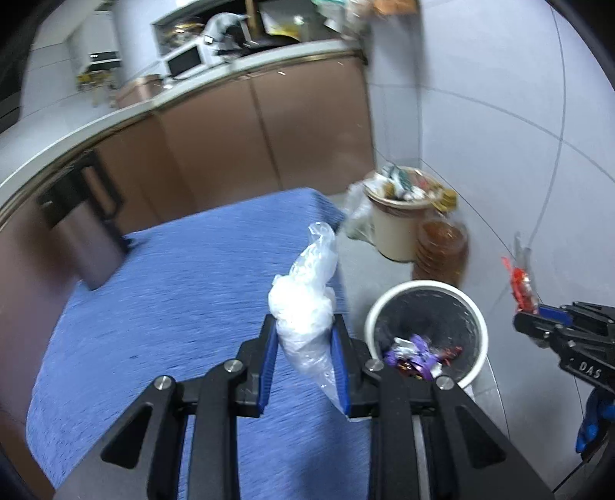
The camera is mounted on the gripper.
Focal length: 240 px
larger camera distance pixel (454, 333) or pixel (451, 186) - Pixel (451, 186)
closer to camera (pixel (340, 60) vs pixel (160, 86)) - Pixel (340, 60)
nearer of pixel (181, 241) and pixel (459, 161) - Pixel (181, 241)
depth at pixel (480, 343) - 329mm
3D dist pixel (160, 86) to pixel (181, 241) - 1261mm
